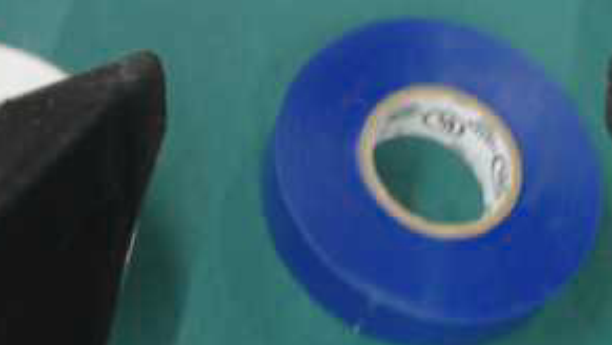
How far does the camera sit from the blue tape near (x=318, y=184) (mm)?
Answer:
It's 292 mm away.
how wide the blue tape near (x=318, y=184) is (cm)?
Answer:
I'd put it at 7.6 cm.
